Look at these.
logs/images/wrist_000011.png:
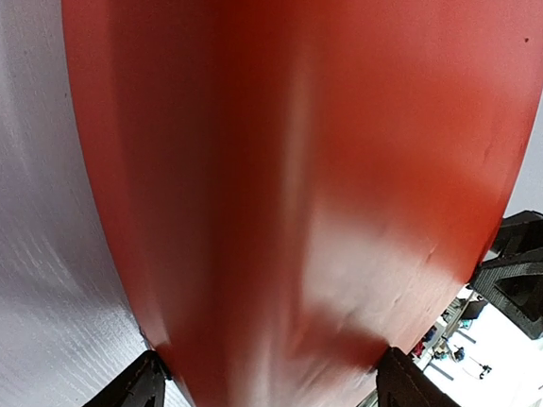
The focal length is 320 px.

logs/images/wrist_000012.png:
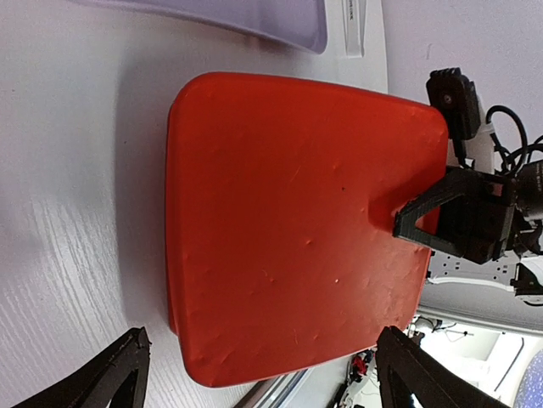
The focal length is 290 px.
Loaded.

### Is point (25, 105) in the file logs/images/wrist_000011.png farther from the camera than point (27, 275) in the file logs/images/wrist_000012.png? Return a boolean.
False

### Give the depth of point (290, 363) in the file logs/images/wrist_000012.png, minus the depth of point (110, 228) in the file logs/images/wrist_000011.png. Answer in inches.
3.8

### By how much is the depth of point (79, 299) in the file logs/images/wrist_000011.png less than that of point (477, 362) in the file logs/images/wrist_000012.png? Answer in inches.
129.3

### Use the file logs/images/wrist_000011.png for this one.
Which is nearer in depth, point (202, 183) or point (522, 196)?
point (202, 183)

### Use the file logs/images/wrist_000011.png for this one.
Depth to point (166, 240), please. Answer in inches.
2.2

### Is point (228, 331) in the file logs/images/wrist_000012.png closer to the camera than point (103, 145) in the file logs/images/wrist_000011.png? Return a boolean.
False

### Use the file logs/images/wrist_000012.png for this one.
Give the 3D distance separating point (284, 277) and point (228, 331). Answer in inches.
1.7

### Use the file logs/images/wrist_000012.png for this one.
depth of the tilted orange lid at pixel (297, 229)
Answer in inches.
6.0

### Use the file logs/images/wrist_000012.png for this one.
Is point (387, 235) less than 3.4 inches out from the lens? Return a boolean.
False

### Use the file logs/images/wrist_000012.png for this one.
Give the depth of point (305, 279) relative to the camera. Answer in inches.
6.2

